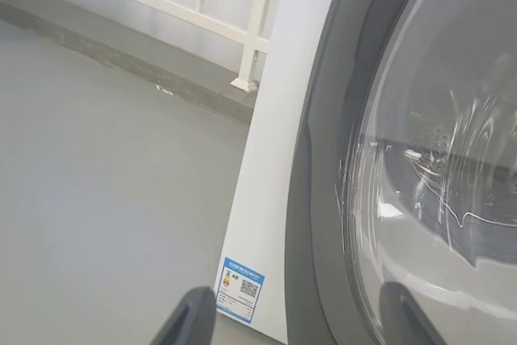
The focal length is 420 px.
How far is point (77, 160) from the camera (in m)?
0.880
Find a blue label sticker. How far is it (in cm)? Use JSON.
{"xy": [241, 289], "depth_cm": 60.9}
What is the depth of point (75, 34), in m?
1.241
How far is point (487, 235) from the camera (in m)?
0.484
